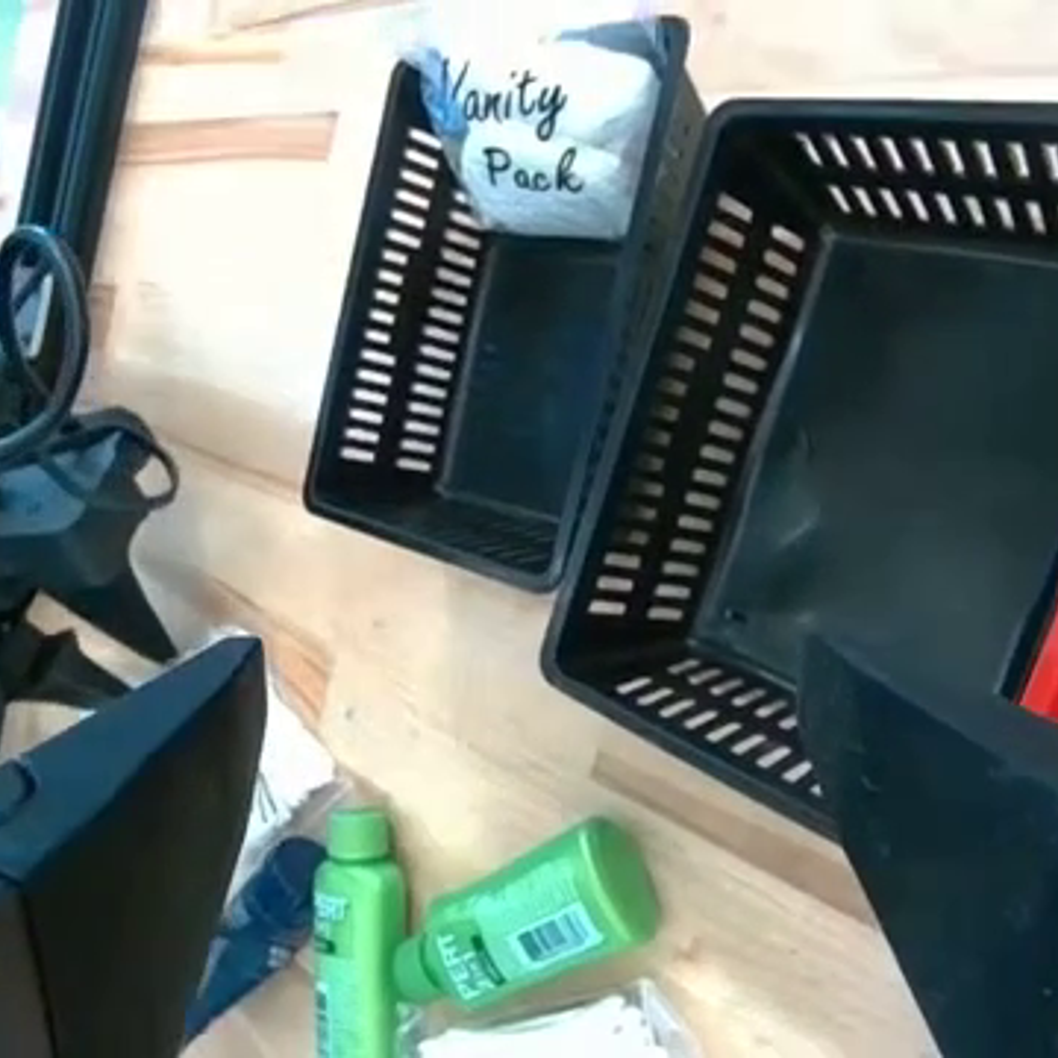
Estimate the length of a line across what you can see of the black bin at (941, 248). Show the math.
Real size ≈ 15.5 cm
Opposite edges: (704, 768), (995, 106)
Apparent size = sqrt((995 - 704)^2 + (768 - 106)^2) = 723 px
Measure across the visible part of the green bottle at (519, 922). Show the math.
Real size ≈ 3.4 cm
Opposite edges: (496, 874), (548, 979)
Apparent size = sqrt((548 - 496)^2 + (979 - 874)^2) = 117 px
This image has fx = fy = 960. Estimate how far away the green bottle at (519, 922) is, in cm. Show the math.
Depth = focal length * real size / apparent size = 960 * 3.4 / 117 = 27.9 cm
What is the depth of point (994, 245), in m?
0.24
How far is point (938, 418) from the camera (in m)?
0.24
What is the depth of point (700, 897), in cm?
27.9
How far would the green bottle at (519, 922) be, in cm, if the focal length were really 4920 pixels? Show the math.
Depth = focal length * real size / apparent size = 4920 * 3.4 / 117 = 143.0 cm
